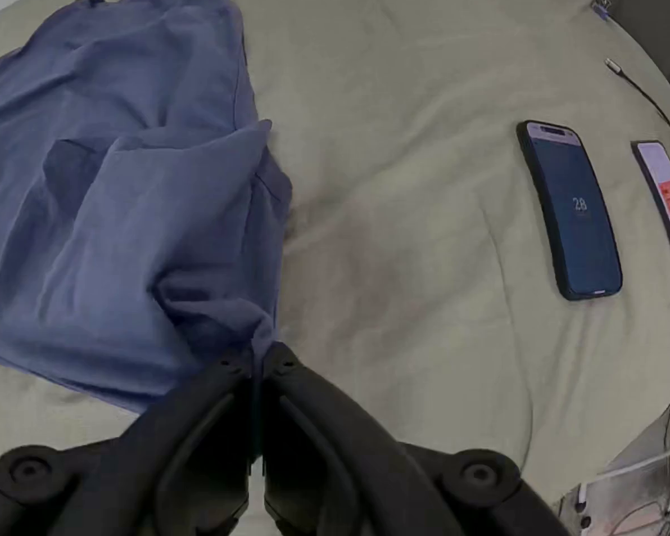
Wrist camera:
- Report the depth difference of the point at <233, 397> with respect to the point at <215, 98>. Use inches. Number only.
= -4.9
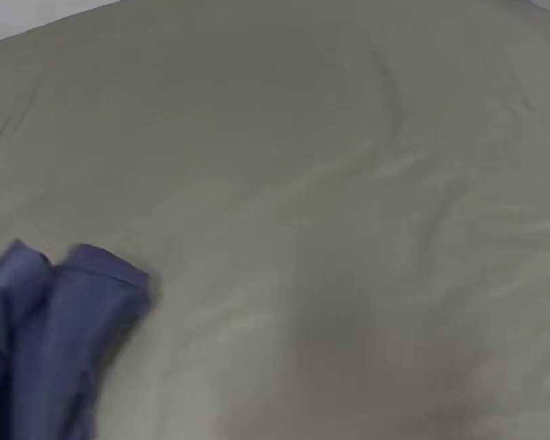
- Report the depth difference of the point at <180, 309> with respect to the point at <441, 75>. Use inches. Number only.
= -7.5
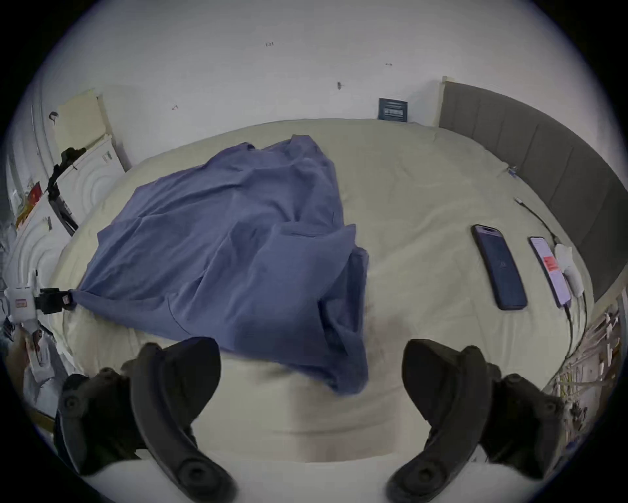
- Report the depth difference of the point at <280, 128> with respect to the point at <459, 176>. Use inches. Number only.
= 13.9
